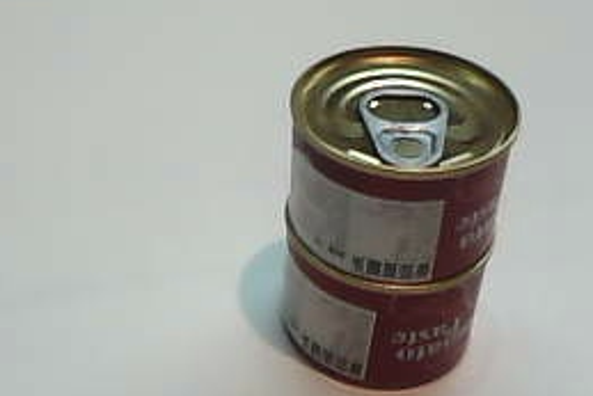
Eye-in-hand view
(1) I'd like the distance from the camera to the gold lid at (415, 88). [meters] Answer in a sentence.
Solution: In camera coordinates, the gold lid at (415, 88) has a depth of 0.247 m.
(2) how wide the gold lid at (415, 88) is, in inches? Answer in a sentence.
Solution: The breadth of the gold lid at (415, 88) is about 2.0 in.
